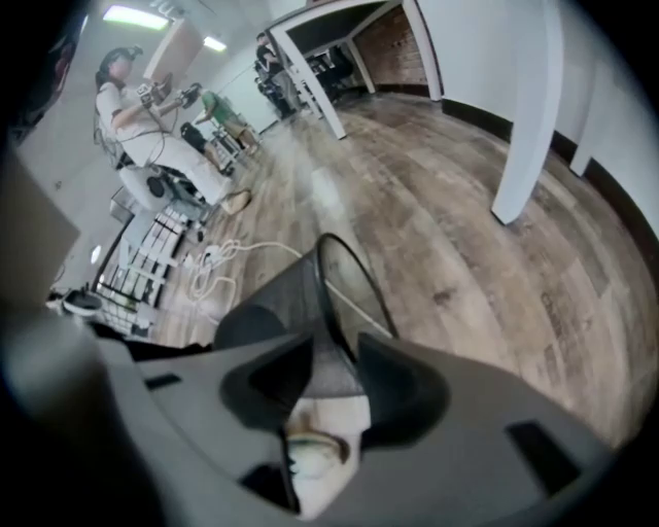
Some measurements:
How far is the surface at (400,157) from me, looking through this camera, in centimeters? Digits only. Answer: 49.2
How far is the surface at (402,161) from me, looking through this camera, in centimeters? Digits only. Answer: 47.9
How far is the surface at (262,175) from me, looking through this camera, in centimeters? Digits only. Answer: 119.3
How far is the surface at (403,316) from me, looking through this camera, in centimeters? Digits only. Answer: 27.9
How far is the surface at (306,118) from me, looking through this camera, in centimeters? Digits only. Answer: 190.0
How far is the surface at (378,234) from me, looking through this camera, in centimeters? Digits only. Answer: 39.0
